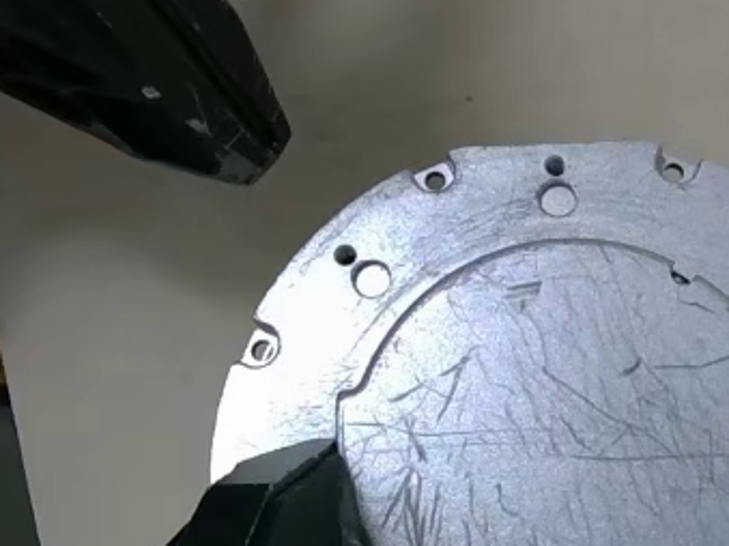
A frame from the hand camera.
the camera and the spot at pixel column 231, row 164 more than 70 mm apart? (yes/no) yes
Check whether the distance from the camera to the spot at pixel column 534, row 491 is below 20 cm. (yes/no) yes
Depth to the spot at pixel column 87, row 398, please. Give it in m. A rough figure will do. 0.16 m
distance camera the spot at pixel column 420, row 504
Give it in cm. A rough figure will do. 10 cm
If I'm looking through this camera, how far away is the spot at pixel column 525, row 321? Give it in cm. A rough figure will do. 10 cm
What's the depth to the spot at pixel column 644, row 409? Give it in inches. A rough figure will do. 4 in
